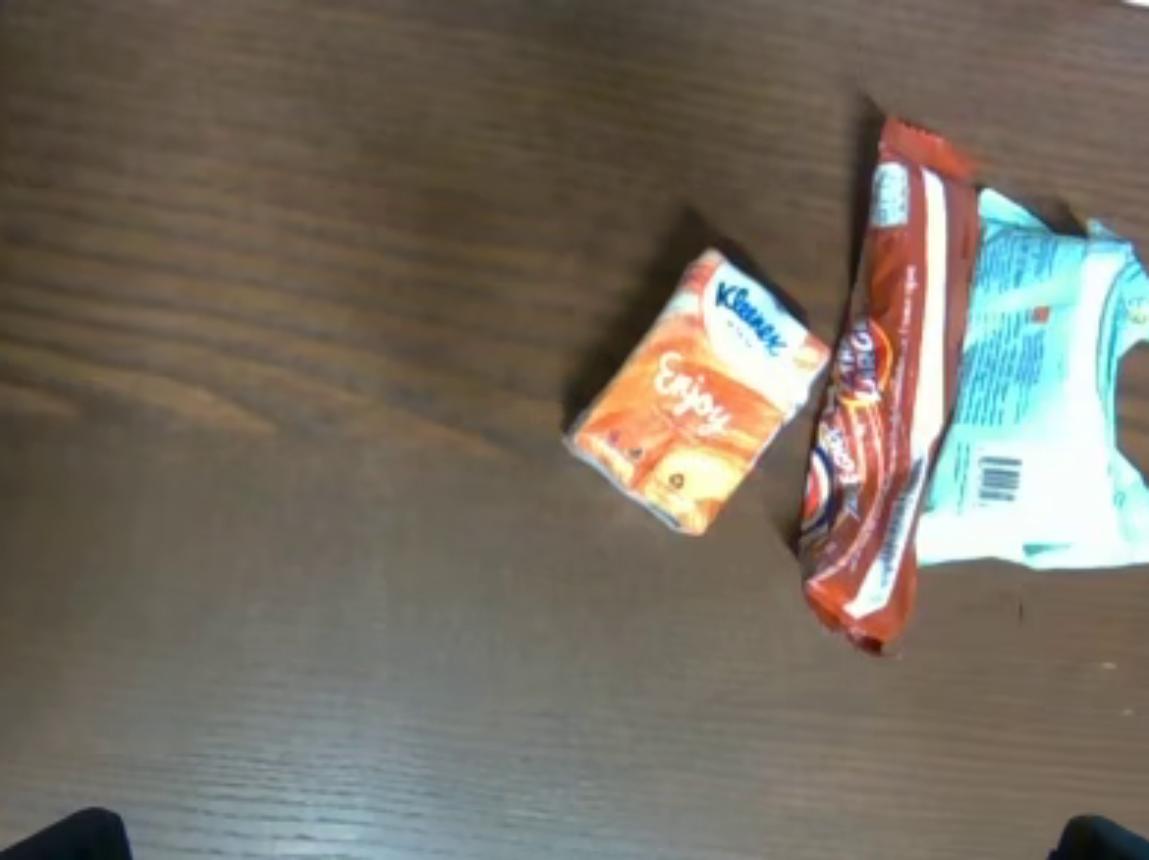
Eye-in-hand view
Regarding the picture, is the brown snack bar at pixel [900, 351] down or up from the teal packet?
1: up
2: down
1: up
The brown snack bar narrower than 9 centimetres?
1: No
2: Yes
2: Yes
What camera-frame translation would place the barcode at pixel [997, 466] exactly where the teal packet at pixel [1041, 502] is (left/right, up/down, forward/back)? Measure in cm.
Right by 1.3 centimetres / down by 1.1 centimetres / back by 0.3 centimetres.
